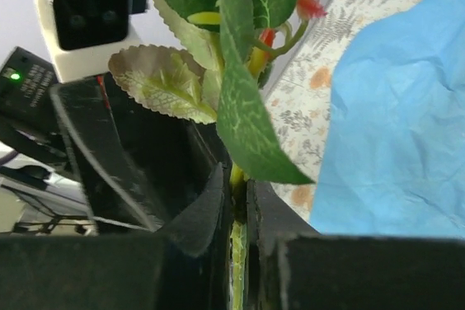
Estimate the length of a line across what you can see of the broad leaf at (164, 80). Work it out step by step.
Real span ≈ 2.4 cm
Endpoints: (157, 111), (172, 49)
Span in the image = √((172 − 157)² + (111 − 49)²) = 64 px
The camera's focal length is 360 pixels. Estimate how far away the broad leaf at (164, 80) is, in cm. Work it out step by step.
Distance = focal length × real span ÷ span in the image = 360 × 2.4 ÷ 64 = 13.5 cm
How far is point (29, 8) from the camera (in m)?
0.650
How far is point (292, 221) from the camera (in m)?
0.086
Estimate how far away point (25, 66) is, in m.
0.246
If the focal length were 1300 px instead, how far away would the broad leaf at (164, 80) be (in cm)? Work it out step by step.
Distance = focal length × real span ÷ span in the image = 1300 × 2.4 ÷ 64 = 48.8 cm
